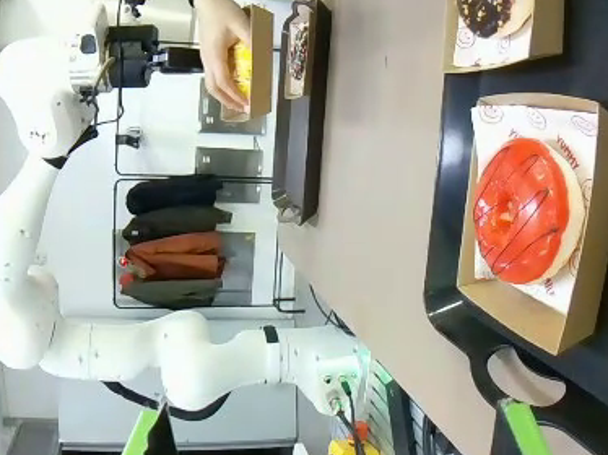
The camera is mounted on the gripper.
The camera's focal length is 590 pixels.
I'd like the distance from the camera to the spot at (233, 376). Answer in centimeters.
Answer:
110.0 centimeters
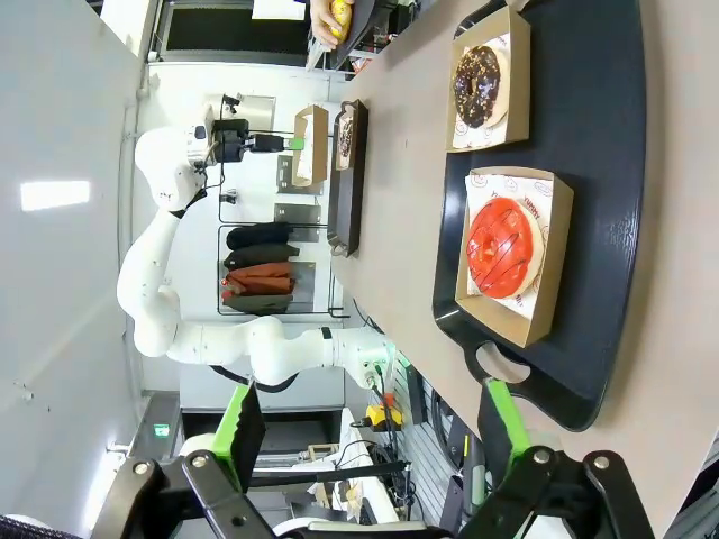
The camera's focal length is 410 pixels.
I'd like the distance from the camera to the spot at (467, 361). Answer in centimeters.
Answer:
41.6 centimeters
